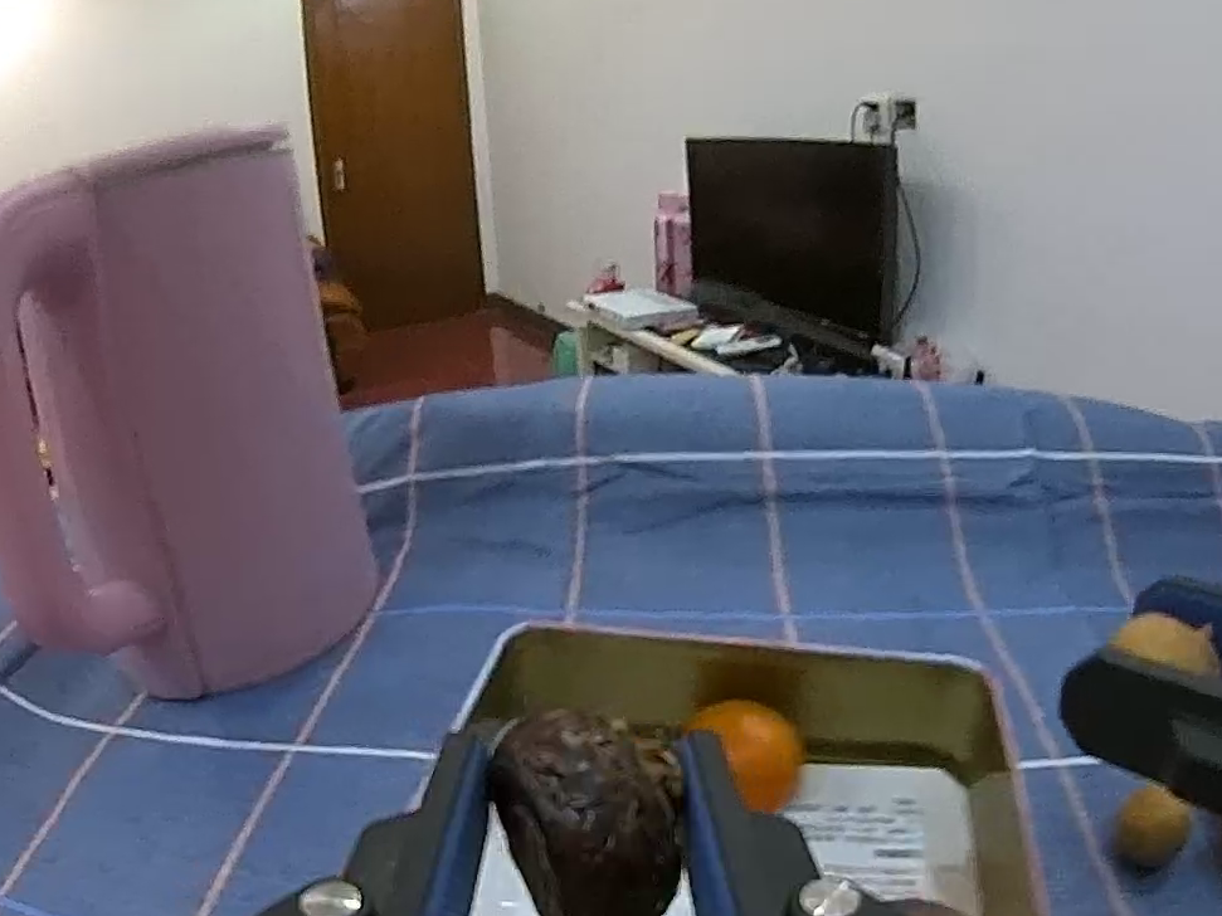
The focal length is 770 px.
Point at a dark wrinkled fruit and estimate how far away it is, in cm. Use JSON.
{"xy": [585, 800], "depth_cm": 9.8}
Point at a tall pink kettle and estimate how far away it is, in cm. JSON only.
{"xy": [137, 295], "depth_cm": 21.6}
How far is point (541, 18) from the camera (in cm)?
282.6
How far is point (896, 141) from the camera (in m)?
1.431
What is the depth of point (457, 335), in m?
3.985
